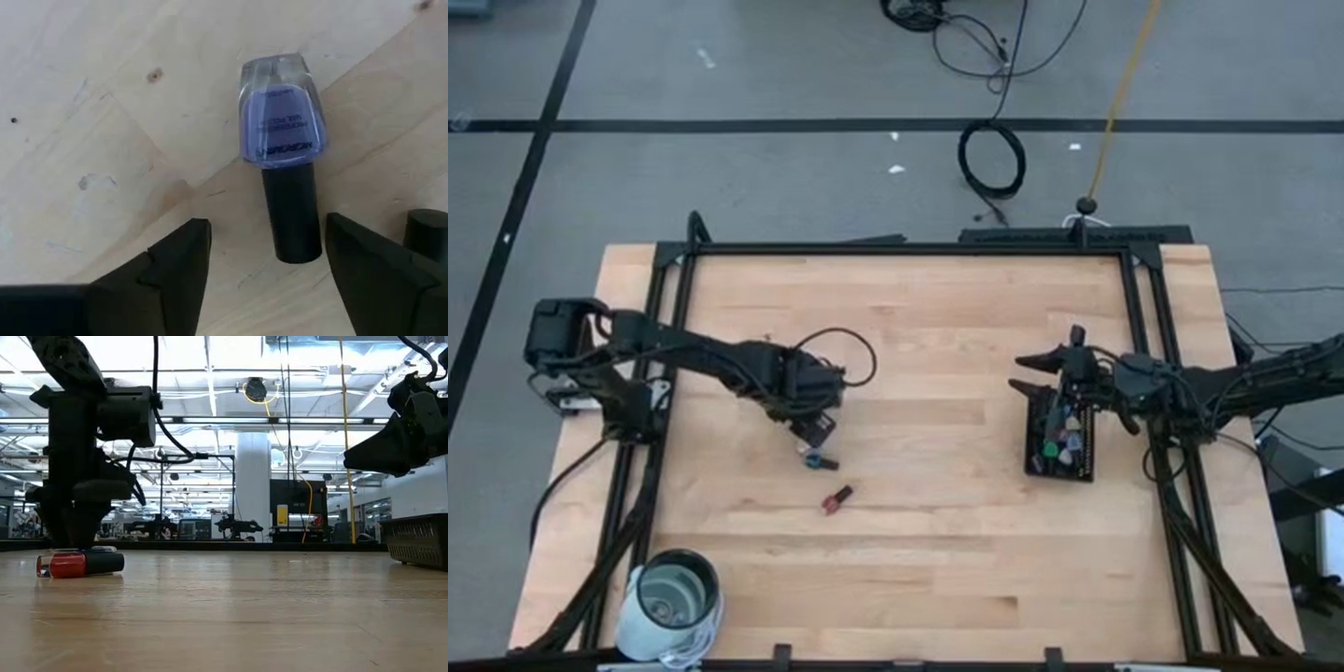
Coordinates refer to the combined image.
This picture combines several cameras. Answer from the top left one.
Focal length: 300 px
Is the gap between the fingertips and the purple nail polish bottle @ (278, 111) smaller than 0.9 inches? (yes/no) No
